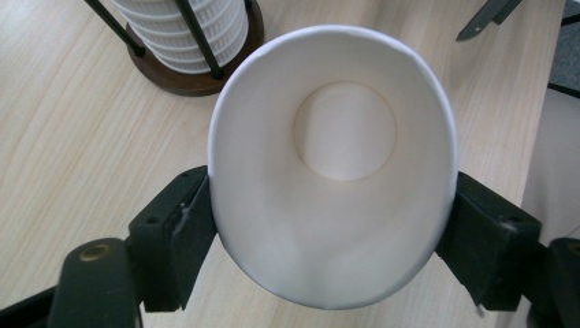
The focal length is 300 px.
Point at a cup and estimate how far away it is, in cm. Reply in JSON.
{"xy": [333, 164], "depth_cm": 13.2}
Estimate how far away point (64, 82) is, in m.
0.231
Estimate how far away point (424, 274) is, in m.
0.209
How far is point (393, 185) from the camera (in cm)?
10.7
